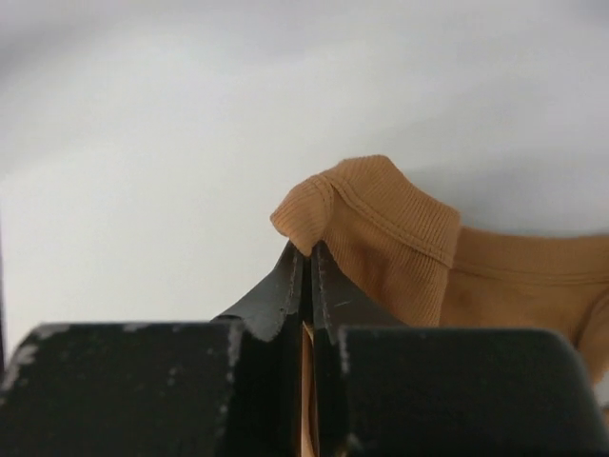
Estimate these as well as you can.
Would the surface at x=448, y=213 be more than 400 mm from the camera in this shot?
No.

Need depth of the surface at x=237, y=245 from the camera. Use mm. Just the number.
234

How far apart, point to point, are the surface at x=243, y=61 and the surface at x=539, y=288 in mm? Just the number.
232

Okay, the surface at x=540, y=349 versus the surface at x=539, y=288: which one's closer to the camera?
surface at x=540, y=349

Find the depth of the surface at x=243, y=61. Use mm. Just the number.
256

